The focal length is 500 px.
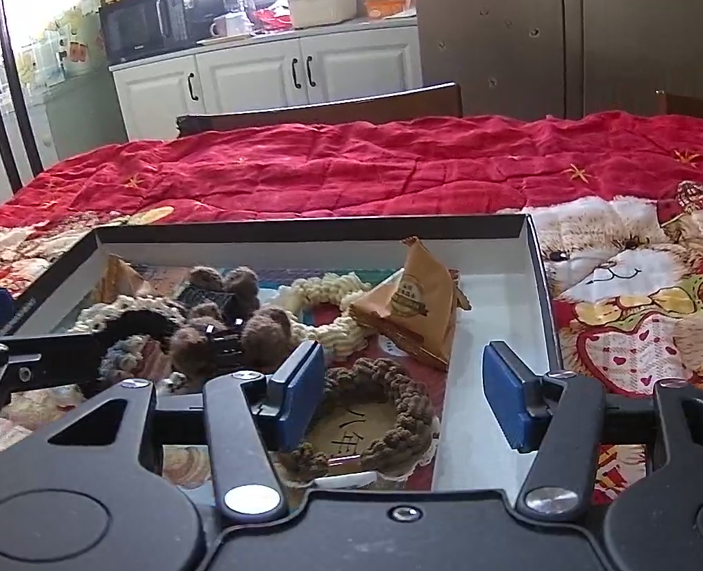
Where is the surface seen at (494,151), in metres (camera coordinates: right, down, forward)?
(0.138, -0.130, 0.473)

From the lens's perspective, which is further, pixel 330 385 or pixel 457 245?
pixel 457 245

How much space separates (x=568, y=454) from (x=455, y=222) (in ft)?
0.79

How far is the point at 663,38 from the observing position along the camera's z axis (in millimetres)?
1051

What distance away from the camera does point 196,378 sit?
0.734ft

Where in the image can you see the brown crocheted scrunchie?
(380, 427)

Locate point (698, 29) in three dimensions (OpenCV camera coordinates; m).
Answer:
(0.921, -0.666, 1.006)

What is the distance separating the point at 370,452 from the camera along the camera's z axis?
0.19 meters

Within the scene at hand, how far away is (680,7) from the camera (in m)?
0.99

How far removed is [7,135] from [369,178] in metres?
1.79

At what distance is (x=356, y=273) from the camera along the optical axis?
313mm

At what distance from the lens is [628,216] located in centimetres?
32.5

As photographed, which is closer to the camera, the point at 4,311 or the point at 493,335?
the point at 4,311

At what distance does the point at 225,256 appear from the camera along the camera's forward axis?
342 mm

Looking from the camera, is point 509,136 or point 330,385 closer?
point 330,385

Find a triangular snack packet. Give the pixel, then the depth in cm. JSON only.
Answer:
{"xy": [415, 307], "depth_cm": 23.2}

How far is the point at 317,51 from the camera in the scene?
1666 millimetres

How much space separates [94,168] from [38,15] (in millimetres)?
1616

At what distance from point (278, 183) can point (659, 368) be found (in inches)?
14.66
